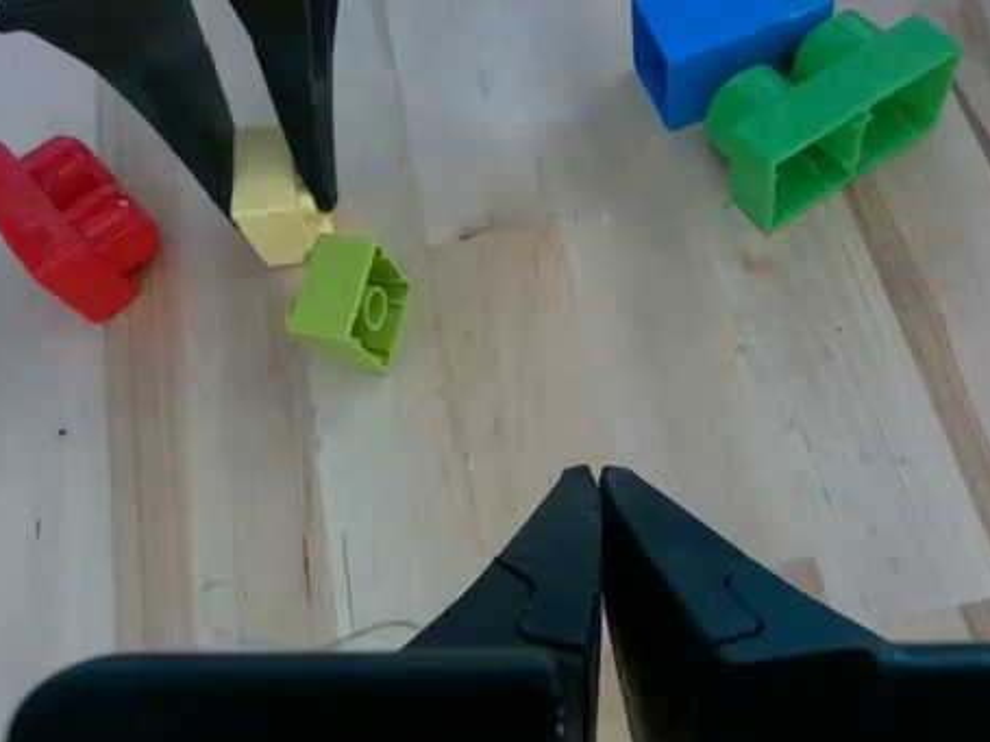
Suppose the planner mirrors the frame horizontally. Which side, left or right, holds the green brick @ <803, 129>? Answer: left
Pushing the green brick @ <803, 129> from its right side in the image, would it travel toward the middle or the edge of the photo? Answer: the middle
